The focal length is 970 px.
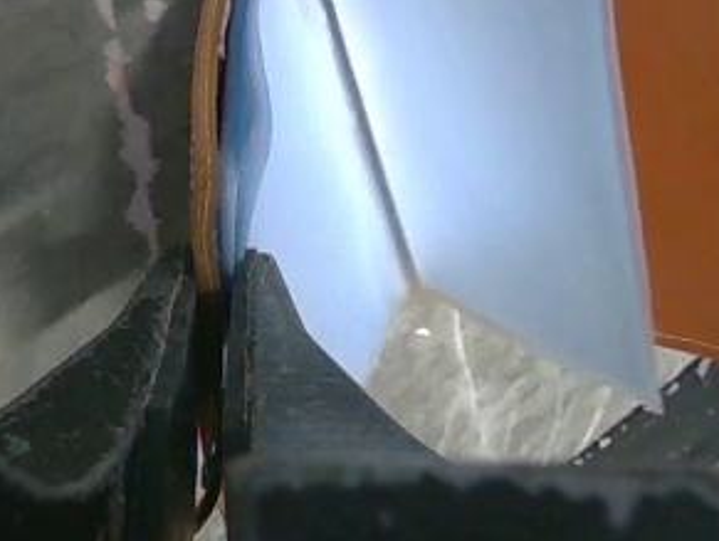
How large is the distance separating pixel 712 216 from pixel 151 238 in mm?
101

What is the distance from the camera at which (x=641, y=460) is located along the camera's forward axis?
37.8 centimetres

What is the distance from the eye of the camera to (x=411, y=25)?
0.538ft

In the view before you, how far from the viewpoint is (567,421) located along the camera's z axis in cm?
32.6

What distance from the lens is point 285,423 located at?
0.085m

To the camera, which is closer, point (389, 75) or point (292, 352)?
point (292, 352)

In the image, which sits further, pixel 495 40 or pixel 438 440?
pixel 438 440

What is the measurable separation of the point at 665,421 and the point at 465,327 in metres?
0.145

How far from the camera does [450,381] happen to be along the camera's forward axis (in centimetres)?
27.2

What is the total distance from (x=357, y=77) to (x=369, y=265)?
0.130 ft

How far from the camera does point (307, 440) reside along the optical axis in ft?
0.267

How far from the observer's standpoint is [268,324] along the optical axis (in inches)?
4.35

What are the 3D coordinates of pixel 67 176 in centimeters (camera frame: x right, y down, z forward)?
(-5.1, -1.6, 16.4)

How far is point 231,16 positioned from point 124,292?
0.197 ft

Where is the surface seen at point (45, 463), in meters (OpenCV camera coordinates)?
(-0.023, 0.014, 0.072)

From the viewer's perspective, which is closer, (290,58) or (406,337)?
(290,58)

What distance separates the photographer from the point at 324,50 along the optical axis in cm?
17.0

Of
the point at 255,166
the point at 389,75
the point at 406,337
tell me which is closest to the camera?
the point at 255,166

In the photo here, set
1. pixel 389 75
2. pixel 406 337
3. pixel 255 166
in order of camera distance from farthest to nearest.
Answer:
pixel 406 337
pixel 389 75
pixel 255 166

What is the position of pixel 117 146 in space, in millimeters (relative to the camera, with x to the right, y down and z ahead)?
(-43, -22, 169)

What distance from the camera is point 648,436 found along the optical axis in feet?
1.221

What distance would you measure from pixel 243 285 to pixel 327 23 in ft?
0.210
